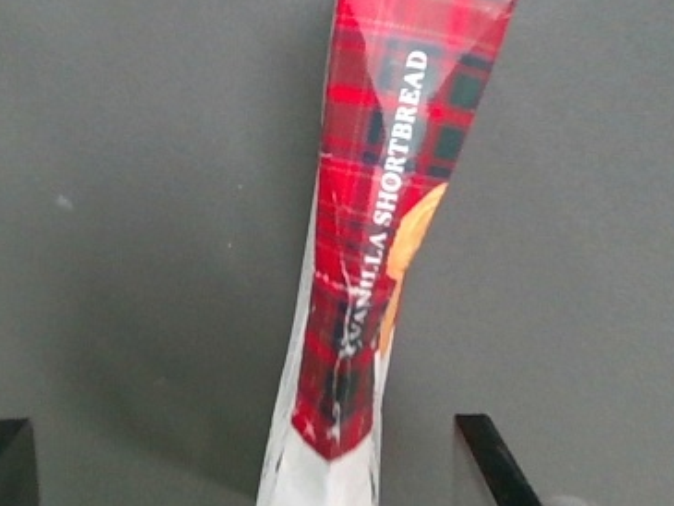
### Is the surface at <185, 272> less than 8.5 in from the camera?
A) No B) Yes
A

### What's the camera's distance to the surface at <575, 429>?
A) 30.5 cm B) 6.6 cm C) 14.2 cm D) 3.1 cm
A

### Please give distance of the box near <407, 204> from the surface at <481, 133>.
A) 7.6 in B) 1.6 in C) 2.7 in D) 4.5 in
D

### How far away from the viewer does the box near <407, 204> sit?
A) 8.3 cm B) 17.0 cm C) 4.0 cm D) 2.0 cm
B

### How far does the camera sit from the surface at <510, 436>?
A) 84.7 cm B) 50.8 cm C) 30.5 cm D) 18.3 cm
C

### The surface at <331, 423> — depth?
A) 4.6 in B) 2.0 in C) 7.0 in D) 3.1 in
C

